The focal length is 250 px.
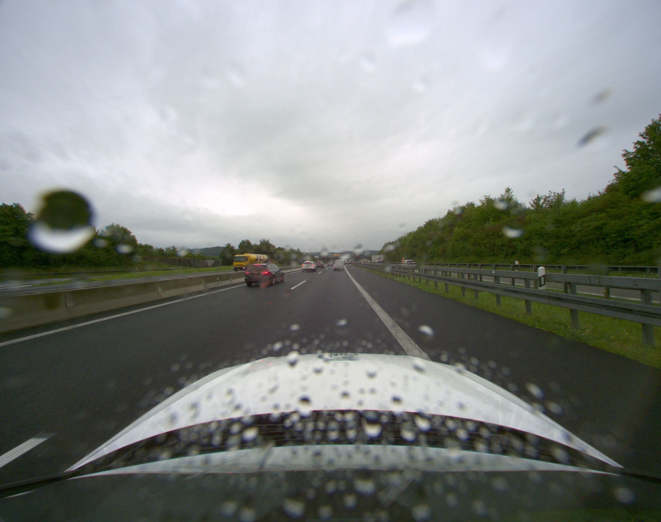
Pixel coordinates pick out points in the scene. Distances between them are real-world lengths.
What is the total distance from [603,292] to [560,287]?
1942mm

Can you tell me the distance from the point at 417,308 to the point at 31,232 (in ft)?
191

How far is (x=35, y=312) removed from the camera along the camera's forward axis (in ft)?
20.4

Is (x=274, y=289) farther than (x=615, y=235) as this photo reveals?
No

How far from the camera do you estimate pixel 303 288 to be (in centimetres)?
1406

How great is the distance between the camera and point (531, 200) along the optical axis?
33976 mm

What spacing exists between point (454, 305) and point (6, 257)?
57.6 meters

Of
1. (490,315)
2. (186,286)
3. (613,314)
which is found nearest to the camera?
(613,314)

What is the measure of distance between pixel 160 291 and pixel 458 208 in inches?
2639

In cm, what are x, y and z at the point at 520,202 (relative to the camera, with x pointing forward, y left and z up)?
(3823, -2866, 870)

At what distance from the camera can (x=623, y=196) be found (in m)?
20.3

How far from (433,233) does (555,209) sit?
33.9m

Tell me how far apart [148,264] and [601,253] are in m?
94.5

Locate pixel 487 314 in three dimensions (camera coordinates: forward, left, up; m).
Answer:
(6.79, -4.20, -1.50)

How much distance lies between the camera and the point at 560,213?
86.1 ft

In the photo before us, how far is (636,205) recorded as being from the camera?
765 inches

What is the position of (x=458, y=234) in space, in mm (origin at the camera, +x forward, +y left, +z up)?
(45825, -22889, 4527)

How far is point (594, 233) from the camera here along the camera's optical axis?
71.3ft

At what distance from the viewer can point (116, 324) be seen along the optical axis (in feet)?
20.8

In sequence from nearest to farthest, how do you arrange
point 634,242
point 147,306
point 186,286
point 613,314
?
point 613,314 → point 147,306 → point 186,286 → point 634,242

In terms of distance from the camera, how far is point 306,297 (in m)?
10.7

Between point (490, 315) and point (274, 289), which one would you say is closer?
point (490, 315)

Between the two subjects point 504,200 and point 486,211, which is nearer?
point 504,200
